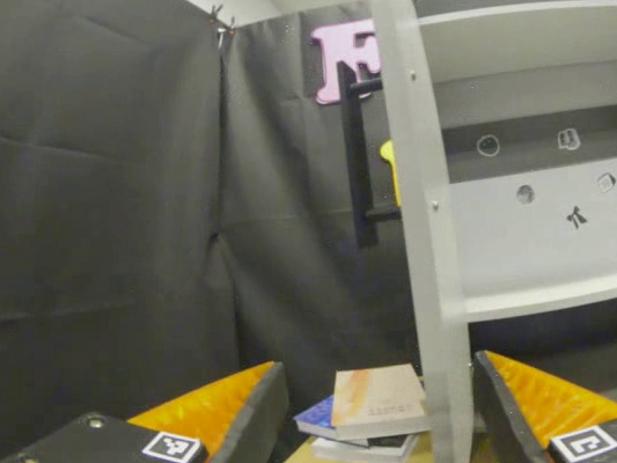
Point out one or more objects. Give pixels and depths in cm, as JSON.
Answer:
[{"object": "dark bar handle", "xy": [357, 151], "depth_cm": 25.6}, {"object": "cabinet", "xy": [553, 35], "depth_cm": 44.5}]

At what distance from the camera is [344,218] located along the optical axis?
1103 millimetres

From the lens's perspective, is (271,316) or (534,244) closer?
(534,244)

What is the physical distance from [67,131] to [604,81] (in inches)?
49.42

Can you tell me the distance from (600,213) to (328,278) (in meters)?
0.77

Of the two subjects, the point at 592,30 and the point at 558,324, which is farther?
the point at 558,324

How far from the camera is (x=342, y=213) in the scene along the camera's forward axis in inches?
43.56

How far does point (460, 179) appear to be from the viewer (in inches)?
26.71

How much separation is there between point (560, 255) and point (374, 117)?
74.0 centimetres

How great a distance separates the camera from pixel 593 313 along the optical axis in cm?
56.4

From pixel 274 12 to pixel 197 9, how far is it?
2.16 metres

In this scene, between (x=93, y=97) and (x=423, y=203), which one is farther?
(x=93, y=97)

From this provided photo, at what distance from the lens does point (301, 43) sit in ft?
3.98

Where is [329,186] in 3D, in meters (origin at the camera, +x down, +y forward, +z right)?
(-0.154, 1.126, 0.063)

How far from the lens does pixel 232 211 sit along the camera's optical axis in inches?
47.80

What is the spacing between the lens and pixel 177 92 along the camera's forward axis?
110.6 centimetres

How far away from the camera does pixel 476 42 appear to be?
50.0cm

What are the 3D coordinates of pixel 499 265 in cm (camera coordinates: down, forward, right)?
(8.9, 66.8, 37.5)
